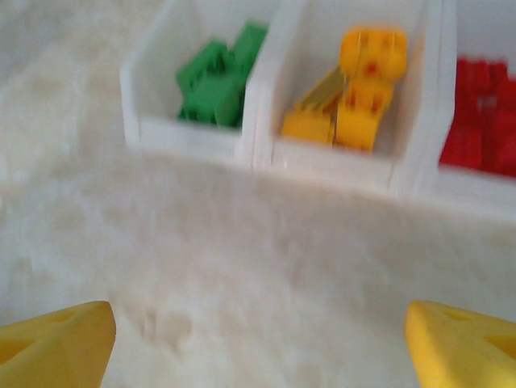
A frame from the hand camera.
> As seen in the photo, which lies farther from the camera: the surface at [117, 80] or the containers at [323, 157]?
surface at [117, 80]
> Can you see whether the surface at [430, 319] or the surface at [338, 354] is farther from the camera?
surface at [338, 354]
> The surface at [177, 235] — depth? Answer in m. Leave out the unit.
0.272
> If I'm looking through this camera, how far away is the surface at [120, 217]? Answer in m. Leave out the unit.
0.285
> Does the surface at [311, 256] fall at a range of less than 0.11m from the camera? (yes/no)
No
> Give me the depth of the surface at [245, 148]. Answer in m. Leave out the unit.
0.252
> The surface at [117, 80] from the containers at [323, 157], distance? Answer in m. Leave out the unit.
0.274
> Estimate how far the surface at [338, 354] lies from the surface at [430, 319] in the physical scene. Answer in m. Leave out the unit.
0.157
